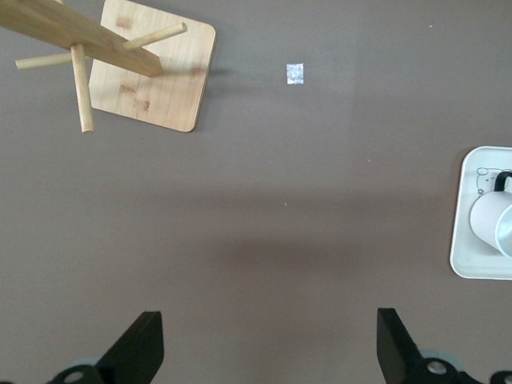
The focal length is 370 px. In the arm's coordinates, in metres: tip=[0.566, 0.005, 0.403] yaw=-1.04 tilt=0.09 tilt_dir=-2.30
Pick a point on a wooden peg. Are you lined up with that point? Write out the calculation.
Wooden peg: at (82, 86)
Going straight down, the gripper lands at: (281, 175)
Error right in the image ~ -0.164 m
Error up in the image ~ 0.120 m
Image right, in the arm's axes = (cos(yaw), sin(yaw)) = (cos(-1.04), sin(-1.04)) = (0.506, -0.862)
Image up, in the arm's axes = (-sin(yaw), cos(yaw)) = (0.862, 0.506)
Move = error right * image right + error up * image up = -0.164 * (0.506, -0.862) + 0.120 * (0.862, 0.506) = (0.020, 0.202) m
Goal = tip + move = (0.566, 0.005) + (0.020, 0.202) = (0.586, 0.207) m
Length of the move = sqrt(0.020**2 + 0.202**2) = 0.203 m
Lined up (within 0.02 m)? 0.203 >= 0.02, so no
